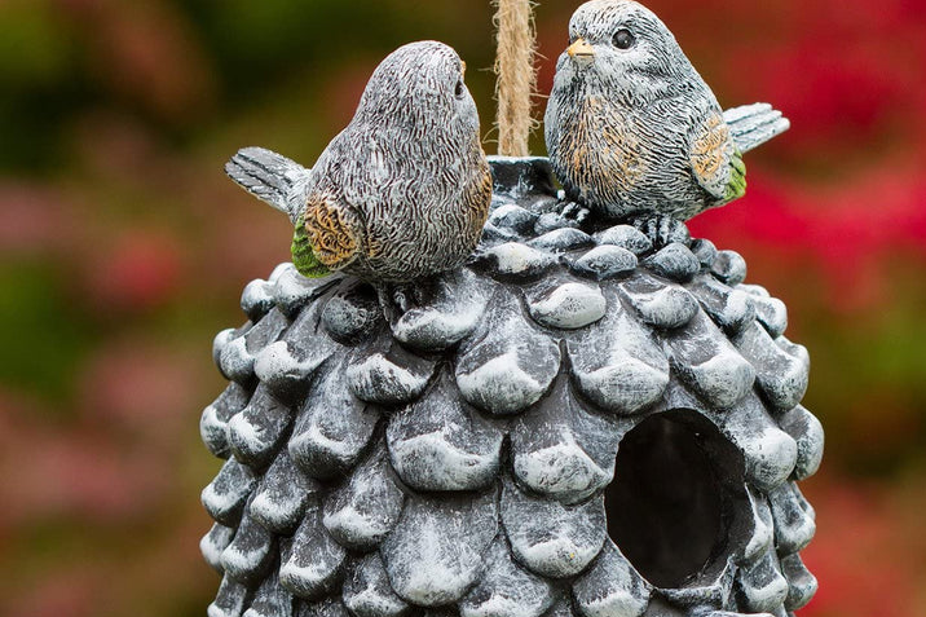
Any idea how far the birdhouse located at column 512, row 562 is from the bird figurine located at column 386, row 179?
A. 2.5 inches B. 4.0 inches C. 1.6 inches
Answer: B
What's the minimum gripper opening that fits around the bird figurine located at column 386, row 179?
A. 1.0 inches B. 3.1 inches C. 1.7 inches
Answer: C
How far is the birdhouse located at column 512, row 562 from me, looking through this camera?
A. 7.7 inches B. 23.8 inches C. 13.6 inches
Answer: B
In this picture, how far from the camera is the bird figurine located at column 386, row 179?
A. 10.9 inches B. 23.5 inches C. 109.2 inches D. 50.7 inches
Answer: B
